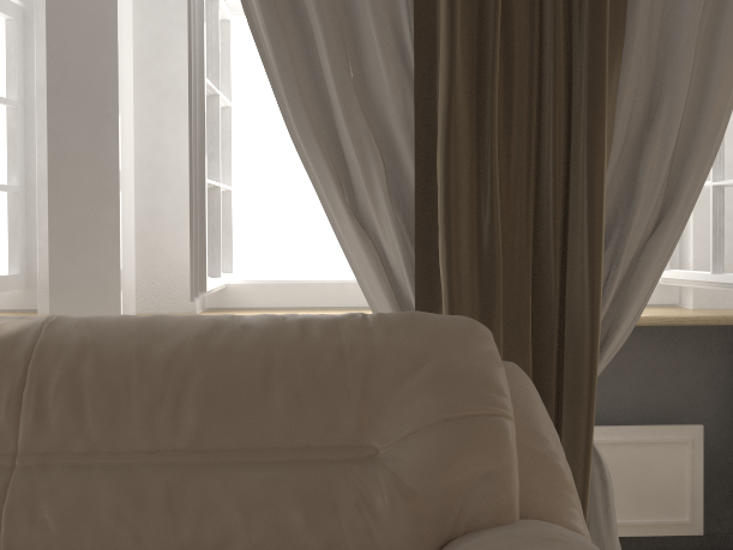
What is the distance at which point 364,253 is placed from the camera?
268 cm

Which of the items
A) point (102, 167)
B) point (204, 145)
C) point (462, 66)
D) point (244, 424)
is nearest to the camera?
point (244, 424)

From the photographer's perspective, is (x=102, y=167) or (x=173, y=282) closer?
(x=102, y=167)

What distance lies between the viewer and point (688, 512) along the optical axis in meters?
3.35

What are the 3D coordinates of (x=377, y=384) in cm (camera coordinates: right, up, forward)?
(2, -20, 197)

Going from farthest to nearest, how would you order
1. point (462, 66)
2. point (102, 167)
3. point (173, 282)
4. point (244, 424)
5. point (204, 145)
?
point (173, 282) → point (102, 167) → point (204, 145) → point (462, 66) → point (244, 424)

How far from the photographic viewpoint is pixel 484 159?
8.50 feet

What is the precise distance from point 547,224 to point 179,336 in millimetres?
1028

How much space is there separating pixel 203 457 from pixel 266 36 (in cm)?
118

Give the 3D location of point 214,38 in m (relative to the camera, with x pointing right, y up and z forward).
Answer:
(-0.45, 0.70, 3.14)

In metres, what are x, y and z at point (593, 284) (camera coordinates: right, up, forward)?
(0.55, -0.02, 2.58)

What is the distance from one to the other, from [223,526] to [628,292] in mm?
1316

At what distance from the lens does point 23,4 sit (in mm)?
3472

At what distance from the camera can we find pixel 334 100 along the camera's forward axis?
8.71ft

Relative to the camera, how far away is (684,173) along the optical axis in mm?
2703

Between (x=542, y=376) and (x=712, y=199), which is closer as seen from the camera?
(x=542, y=376)

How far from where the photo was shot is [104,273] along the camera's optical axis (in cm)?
304

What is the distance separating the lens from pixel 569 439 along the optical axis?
263cm

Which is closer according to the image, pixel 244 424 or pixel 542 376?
pixel 244 424

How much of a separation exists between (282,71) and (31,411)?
3.67ft

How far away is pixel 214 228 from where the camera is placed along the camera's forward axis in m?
3.16

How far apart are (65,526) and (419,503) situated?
23.7 inches

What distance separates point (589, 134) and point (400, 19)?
0.56 meters
